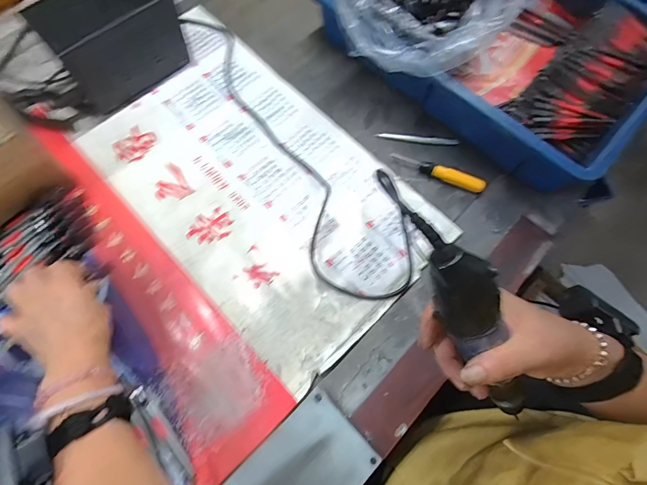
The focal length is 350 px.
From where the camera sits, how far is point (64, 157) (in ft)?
1.514

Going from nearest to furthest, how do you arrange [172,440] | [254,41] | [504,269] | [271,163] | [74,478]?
[74,478], [172,440], [504,269], [271,163], [254,41]

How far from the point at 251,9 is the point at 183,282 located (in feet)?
1.460

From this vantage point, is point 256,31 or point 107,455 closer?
point 107,455

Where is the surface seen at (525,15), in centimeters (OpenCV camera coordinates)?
(30.5, -34.3, 53.0)

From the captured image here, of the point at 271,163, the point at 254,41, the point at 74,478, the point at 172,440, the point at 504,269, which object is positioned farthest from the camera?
the point at 254,41

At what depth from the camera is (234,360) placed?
384 mm

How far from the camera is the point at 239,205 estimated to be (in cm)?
44.7

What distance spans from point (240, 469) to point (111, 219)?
327 mm

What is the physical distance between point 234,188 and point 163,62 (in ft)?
0.691

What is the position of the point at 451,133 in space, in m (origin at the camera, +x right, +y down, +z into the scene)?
(0.172, -0.147, 0.473)

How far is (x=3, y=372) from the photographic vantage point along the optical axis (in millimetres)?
380

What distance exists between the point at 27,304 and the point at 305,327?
27.4cm

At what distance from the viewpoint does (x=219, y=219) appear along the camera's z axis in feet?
1.455

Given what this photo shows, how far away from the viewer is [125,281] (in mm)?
410

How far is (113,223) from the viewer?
0.441m

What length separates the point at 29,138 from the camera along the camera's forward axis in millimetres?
424

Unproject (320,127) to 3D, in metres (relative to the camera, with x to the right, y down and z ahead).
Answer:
(-0.004, -0.159, 0.484)

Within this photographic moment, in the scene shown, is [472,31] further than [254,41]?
No

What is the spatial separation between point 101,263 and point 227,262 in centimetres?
14.7

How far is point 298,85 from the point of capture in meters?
0.506

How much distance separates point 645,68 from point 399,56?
0.330m

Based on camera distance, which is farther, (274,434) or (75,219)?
(75,219)
